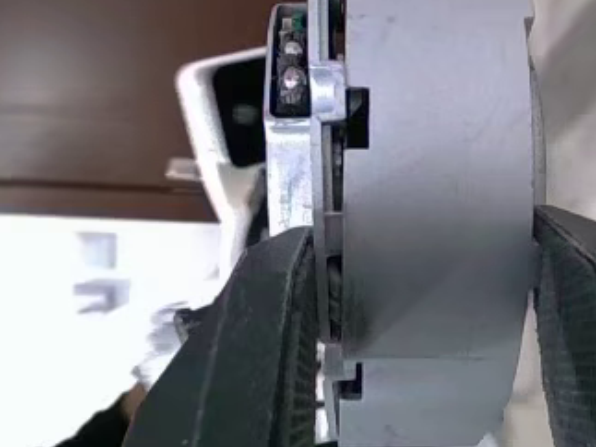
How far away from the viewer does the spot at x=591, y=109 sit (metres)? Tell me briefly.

Looks like 0.228 m.

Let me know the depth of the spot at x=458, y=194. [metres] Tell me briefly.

0.092 m.

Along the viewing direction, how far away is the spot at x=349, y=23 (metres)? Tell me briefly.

0.098 m, roughly.

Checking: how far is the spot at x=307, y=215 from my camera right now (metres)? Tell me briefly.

Close to 0.104 m.

